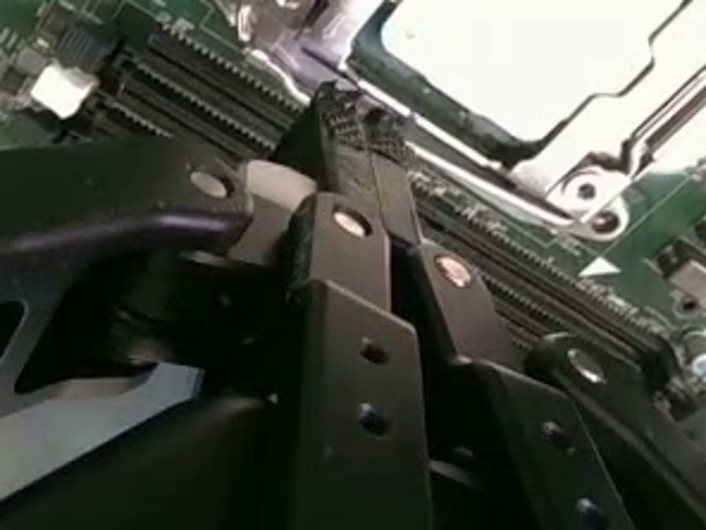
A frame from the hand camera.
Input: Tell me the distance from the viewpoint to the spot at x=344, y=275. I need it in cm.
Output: 10.8
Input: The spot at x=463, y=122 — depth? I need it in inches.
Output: 7.1
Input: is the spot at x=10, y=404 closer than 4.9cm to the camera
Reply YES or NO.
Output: NO
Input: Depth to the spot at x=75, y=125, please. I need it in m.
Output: 0.169
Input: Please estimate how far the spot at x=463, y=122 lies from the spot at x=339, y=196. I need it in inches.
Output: 2.5
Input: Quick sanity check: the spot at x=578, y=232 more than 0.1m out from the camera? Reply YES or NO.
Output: YES
